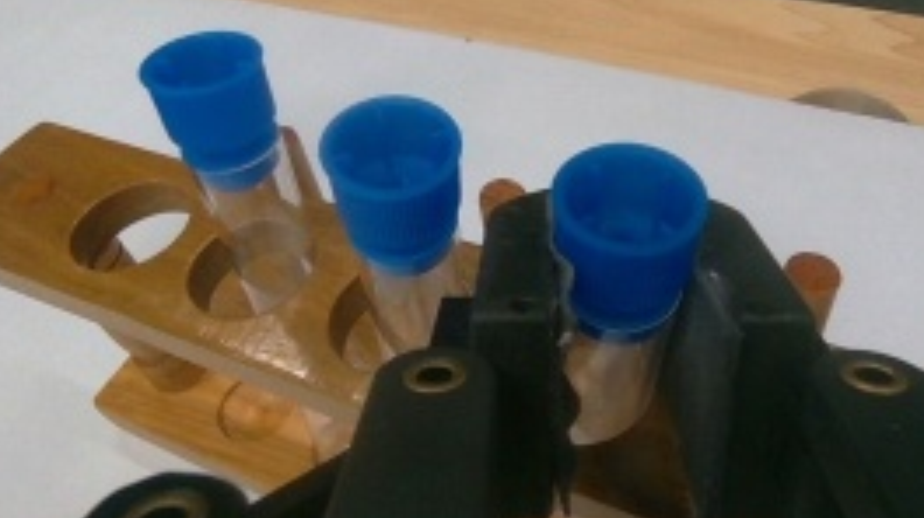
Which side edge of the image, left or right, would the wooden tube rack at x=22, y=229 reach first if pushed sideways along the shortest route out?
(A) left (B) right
(A)

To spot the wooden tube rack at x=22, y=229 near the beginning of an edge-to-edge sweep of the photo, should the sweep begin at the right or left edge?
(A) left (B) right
(A)

